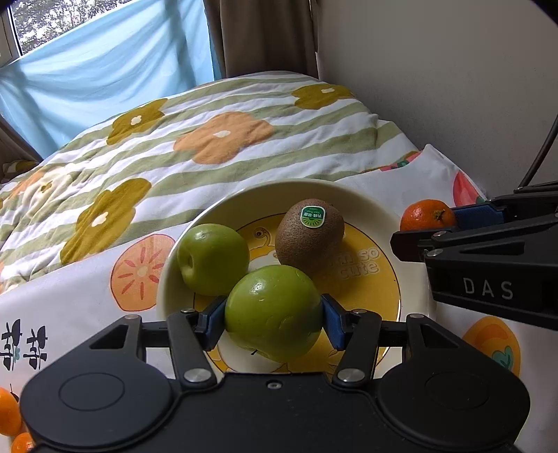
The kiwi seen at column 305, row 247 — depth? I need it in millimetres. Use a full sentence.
The camera sees the kiwi seen at column 305, row 247 at a depth of 185 millimetres.

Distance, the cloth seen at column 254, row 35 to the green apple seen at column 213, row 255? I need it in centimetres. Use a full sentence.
A straight line from the cloth seen at column 254, row 35 to the green apple seen at column 213, row 255 would be 128.8 centimetres long.

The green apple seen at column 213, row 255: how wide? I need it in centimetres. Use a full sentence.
The estimated width of the green apple seen at column 213, row 255 is 5.4 centimetres.

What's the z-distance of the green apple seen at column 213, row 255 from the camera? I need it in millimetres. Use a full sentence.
From where the picture was taken, the green apple seen at column 213, row 255 is about 171 millimetres away.

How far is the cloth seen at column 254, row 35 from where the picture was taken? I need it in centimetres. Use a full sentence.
From where the picture was taken, the cloth seen at column 254, row 35 is about 96.4 centimetres away.

